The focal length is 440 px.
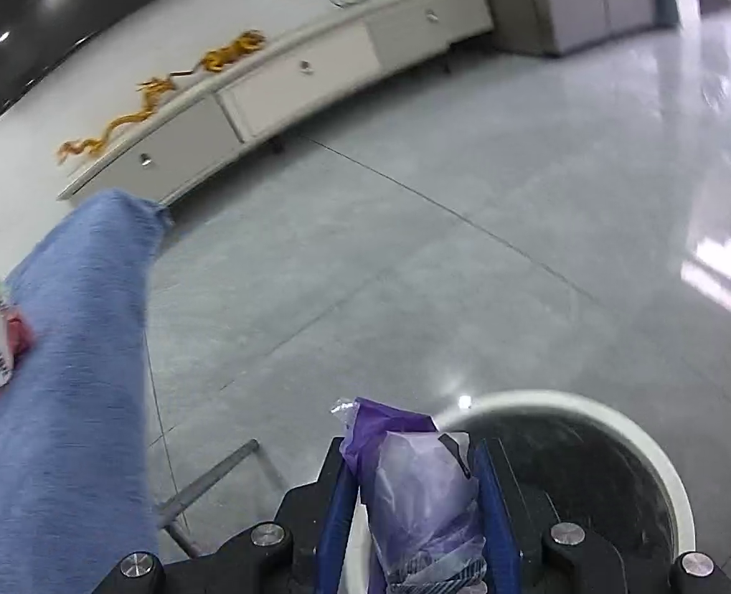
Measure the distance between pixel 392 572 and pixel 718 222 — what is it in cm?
95.2

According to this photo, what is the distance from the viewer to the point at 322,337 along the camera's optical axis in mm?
854

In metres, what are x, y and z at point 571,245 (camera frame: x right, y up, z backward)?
(0.393, 0.106, -0.783)

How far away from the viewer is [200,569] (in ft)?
0.227

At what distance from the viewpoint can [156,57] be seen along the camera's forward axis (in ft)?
4.554

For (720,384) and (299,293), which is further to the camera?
(299,293)

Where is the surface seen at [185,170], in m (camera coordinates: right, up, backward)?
(-0.643, 0.456, -1.433)

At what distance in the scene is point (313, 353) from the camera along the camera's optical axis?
83.2 centimetres

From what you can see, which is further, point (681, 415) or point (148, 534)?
point (681, 415)

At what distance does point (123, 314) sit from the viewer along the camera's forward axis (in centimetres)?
32.2

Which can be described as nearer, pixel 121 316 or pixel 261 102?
pixel 121 316

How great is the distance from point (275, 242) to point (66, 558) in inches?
42.43

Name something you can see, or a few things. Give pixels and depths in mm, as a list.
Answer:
- round white waste bin [674, 487]: 223 mm
- grey tiled floor [495, 272]: 805 mm
- crumpled purple plastic wrapper [423, 530]: 86 mm

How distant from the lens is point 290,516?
0.082 metres

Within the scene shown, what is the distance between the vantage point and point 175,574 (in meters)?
0.067

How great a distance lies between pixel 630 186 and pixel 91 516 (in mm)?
1055

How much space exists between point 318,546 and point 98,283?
323 mm

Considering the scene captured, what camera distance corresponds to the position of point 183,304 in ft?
3.776
